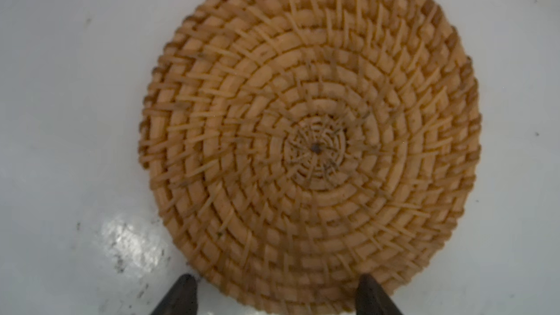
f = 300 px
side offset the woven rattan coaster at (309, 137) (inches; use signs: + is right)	+0.4
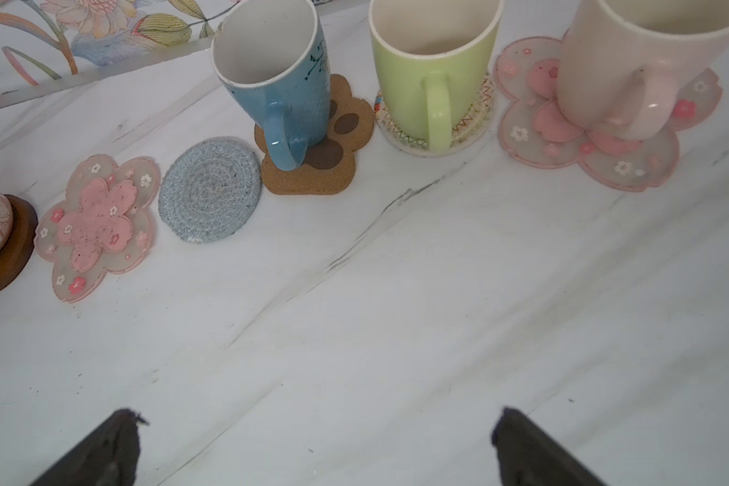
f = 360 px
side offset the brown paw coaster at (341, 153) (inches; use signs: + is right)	+1.2
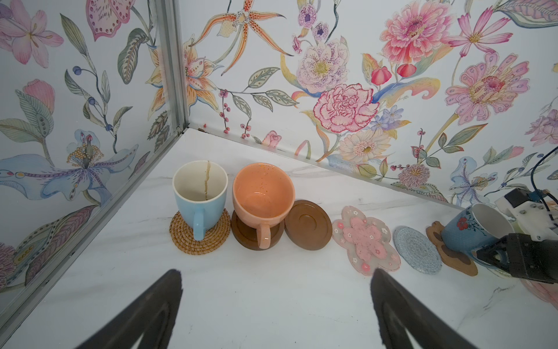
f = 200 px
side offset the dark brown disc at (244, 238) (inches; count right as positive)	-2.2
